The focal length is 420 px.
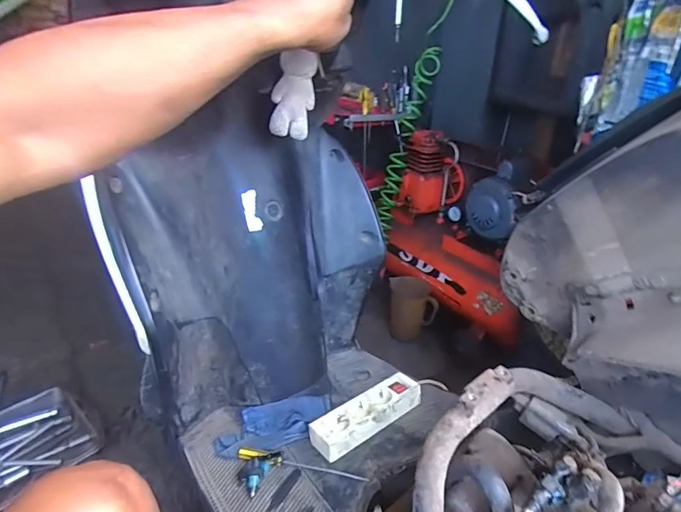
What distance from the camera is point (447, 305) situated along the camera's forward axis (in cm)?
117.2

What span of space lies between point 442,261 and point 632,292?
0.802 m

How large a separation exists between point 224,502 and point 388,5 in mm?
1159

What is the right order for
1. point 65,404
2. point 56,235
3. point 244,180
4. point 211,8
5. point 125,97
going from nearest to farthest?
1. point 125,97
2. point 211,8
3. point 244,180
4. point 65,404
5. point 56,235

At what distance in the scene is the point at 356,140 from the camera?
4.705ft

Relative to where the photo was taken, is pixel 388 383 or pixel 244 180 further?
pixel 388 383

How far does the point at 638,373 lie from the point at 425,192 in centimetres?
97.8

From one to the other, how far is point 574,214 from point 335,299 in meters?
0.442

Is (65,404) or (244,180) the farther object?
(65,404)

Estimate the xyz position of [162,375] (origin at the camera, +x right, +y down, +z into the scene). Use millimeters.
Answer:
(-230, 158, 571)

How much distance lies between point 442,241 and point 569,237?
753 mm

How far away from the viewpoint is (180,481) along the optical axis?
828 millimetres

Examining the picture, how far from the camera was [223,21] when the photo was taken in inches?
14.42

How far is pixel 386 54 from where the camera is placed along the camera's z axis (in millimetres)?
1357

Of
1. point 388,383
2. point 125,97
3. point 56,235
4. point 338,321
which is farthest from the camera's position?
point 56,235

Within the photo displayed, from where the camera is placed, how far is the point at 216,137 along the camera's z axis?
534mm

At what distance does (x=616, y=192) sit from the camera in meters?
0.369

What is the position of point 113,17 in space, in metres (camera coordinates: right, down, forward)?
(-0.166, -0.175, 0.347)

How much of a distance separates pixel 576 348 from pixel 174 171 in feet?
1.692

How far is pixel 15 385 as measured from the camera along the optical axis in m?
1.124

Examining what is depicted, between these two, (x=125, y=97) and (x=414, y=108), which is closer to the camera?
(x=125, y=97)

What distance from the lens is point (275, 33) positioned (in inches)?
15.18

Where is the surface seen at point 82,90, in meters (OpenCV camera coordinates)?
(-0.175, -0.112, 0.320)
